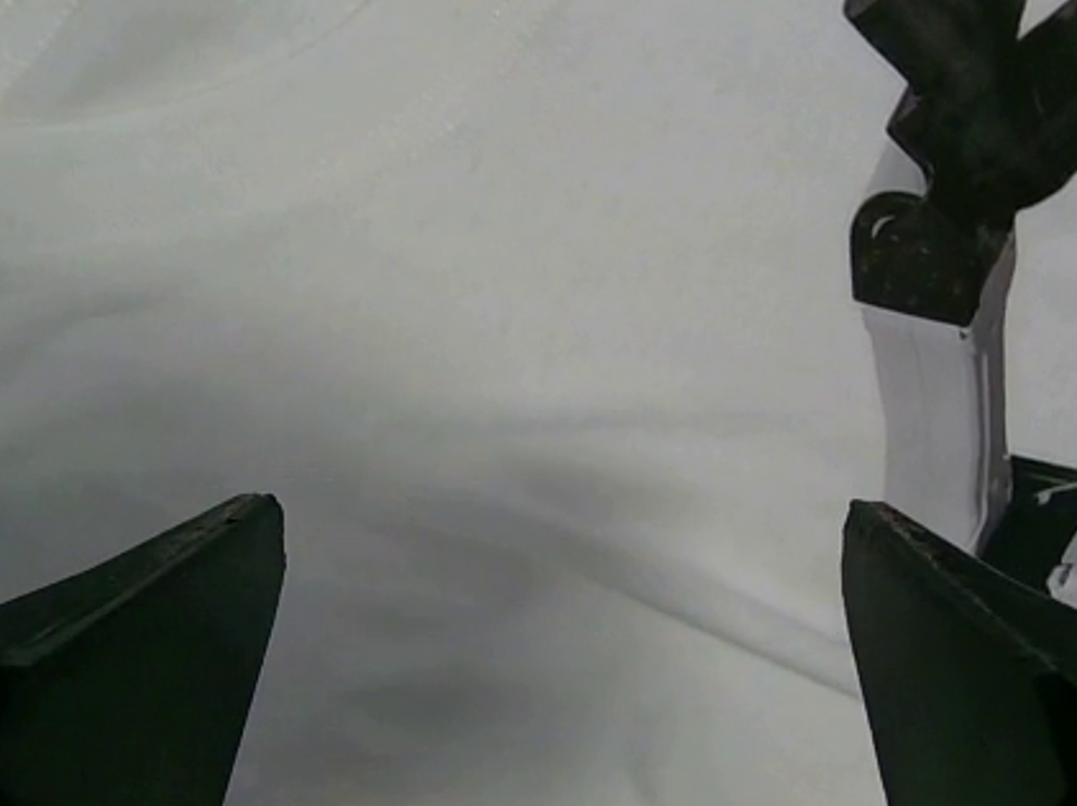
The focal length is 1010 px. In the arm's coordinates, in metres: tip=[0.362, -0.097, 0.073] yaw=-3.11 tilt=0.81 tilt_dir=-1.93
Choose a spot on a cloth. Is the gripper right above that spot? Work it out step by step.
Cloth: at (410, 195)
Spot straight below the gripper: (465, 457)
Error right in the picture ≈ -0.009 m
Error up in the picture ≈ 0.049 m
Picture right, in the arm's axes = (cos(yaw), sin(yaw)) = (cos(-3.11), sin(-3.11)) = (-1.000, -0.032)
Picture up, in the arm's axes = (-sin(yaw), cos(yaw)) = (0.032, -1.000)
Move = error right × picture right + error up × picture up = -0.009 × (-1.000, -0.032) + 0.049 × (0.032, -1.000) = (0.011, -0.049) m
Goal = tip + move = (0.362, -0.097) + (0.011, -0.049) = (0.373, -0.146) m
Distance to move = √(0.011² + (-0.049)²) = 0.050 m
Lined up (within 0.02 m)? 0.050 ≥ 0.02, so no
